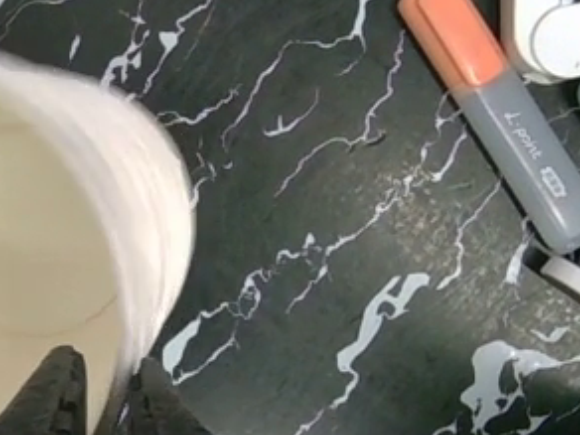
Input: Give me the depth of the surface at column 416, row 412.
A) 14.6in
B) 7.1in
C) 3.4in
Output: A
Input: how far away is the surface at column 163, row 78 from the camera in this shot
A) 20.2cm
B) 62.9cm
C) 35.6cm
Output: C
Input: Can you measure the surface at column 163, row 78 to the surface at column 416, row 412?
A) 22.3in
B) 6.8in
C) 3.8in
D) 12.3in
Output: B
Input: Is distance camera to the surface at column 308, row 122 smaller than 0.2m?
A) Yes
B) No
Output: B
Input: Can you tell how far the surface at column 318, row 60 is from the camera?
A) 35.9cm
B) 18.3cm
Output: A
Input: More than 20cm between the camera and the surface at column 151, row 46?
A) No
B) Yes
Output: B
